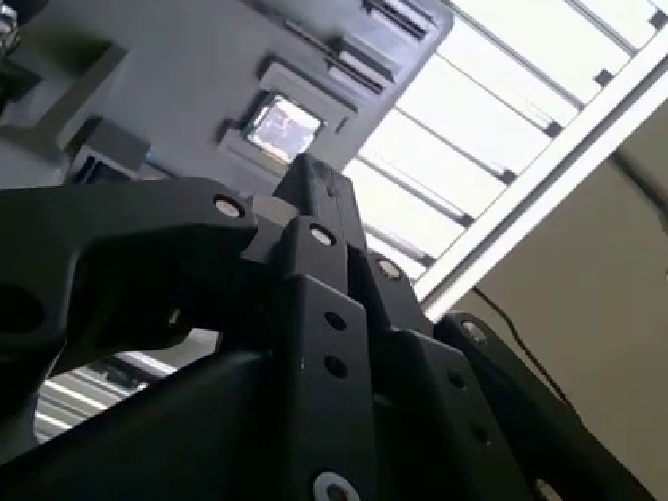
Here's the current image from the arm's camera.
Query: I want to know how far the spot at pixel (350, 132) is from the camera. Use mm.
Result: 366 millimeters
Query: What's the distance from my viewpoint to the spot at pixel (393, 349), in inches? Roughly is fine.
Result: 4 inches
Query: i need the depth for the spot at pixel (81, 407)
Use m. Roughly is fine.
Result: 0.50 meters
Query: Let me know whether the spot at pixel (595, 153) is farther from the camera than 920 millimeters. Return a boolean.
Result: False
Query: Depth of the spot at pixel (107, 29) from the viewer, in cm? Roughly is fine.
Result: 33 centimeters
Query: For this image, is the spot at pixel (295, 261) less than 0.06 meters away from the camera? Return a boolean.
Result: False
